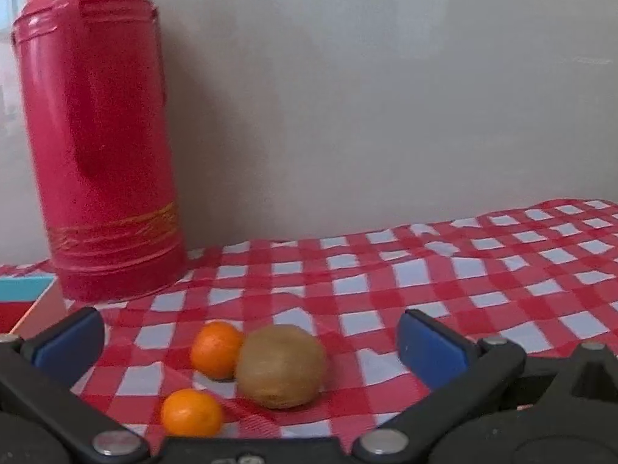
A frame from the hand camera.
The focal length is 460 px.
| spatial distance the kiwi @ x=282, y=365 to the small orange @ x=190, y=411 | 5.6 cm |
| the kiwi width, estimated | 5.2 cm |
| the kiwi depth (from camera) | 23.7 cm |
